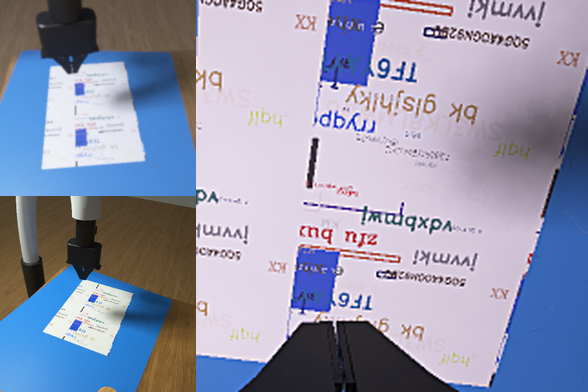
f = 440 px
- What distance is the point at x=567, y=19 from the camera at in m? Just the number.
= 0.253
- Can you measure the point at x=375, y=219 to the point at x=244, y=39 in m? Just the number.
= 0.125
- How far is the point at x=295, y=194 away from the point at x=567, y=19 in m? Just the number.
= 0.170
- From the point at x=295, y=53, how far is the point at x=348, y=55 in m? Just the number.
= 0.028
